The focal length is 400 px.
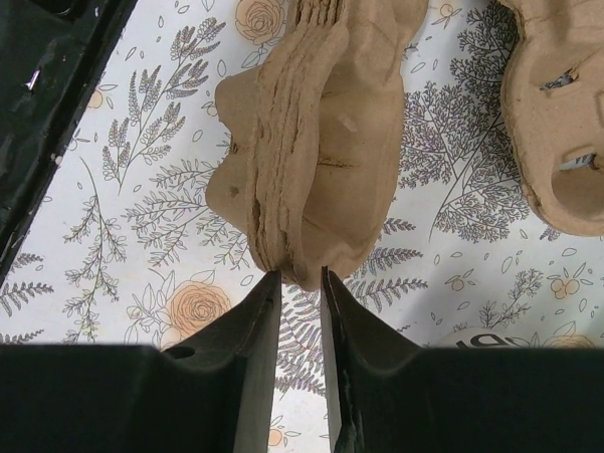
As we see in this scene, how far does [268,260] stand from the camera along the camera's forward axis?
0.145 meters

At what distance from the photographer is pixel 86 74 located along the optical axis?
222 millimetres

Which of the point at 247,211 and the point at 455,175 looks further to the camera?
the point at 455,175

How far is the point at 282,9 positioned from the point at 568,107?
16.6cm

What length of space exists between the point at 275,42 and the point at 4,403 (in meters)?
0.218

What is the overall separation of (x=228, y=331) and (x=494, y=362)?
0.064 meters

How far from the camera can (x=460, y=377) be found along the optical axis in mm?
32

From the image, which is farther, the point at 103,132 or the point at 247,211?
the point at 103,132

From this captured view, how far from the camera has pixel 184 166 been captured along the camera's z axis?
0.748 ft

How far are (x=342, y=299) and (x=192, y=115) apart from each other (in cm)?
15.8

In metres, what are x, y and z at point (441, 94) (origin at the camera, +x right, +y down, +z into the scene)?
(0.079, -0.074, 0.222)

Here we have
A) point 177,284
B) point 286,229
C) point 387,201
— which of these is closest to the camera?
point 286,229

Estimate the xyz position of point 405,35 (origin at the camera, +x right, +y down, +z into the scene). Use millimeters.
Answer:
(50, -92, 190)

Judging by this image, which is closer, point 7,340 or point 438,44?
point 438,44

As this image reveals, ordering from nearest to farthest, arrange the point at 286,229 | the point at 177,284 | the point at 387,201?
the point at 286,229 → the point at 387,201 → the point at 177,284

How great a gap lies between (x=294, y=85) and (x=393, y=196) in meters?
0.108

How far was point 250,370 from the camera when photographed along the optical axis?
7.0 cm

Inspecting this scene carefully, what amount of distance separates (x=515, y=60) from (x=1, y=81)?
0.270m

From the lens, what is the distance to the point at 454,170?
9.02 inches

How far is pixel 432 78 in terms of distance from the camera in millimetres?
220

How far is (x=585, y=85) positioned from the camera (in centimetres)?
21.4

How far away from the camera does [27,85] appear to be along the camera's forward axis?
0.732 feet

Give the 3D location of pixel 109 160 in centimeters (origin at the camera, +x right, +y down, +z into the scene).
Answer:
(-11.1, -3.8, 22.7)
